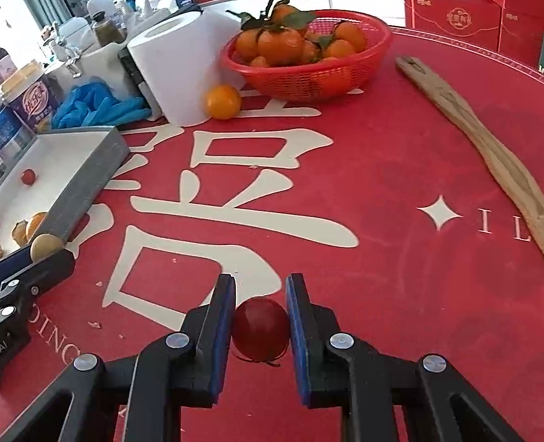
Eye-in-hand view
1. Work out which of the red cherry tomato at 261,329 and the white paper roll at 175,65 is closer to the camera.
red cherry tomato
2. Work out which of the long wooden strip at 519,183 and the red basket at 307,78 is closer to the camera.
long wooden strip
3. Work out which of point 185,272 and point 107,90 is closer to the camera.
point 185,272
4. Work out which of point 186,69 and point 0,194 is closer to the camera.
point 186,69
5. Work out which of point 388,133 and point 164,291 is closer to the camera.
point 164,291
6. What's the camera's distance to point 388,123, in inches? Number only.
8.9
